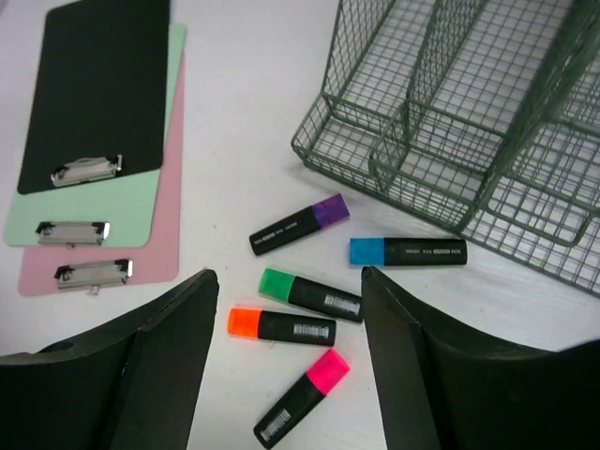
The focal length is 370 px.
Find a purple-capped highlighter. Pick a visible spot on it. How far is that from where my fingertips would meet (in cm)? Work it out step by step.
Where the fingertips would meet: pixel (288, 275), depth ≈ 14.9 cm
Purple-capped highlighter: pixel (315, 217), depth ≈ 37.0 cm
Ahead = object depth - fingertip depth = 37.0 - 14.9 = 22.1 cm
Right of the fingertips ≈ 1.9 cm
Down from the fingertips ≈ -2.9 cm
Distance = sqrt(ahead^2 + right^2 + down^2) = sqrt(22.1^2 + 1.9^2 + (-2.9)^2) = 22.4 cm
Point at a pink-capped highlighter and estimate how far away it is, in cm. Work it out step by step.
Position in the image: (313, 386)
Edge pixels: (290, 389), (310, 410)
Span in pixels = sqrt((310 - 290)^2 + (410 - 389)^2) = 29 px
True span ≈ 2.5 cm
Distance = focal length * true span / span in pixels = 370 * 2.5 / 29 = 31.9 cm
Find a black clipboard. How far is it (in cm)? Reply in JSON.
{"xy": [100, 86], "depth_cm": 50.4}
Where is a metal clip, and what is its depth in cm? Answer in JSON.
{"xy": [86, 169], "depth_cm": 47.0}
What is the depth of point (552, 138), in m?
0.349
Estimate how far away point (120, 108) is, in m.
0.485
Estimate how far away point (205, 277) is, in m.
0.134
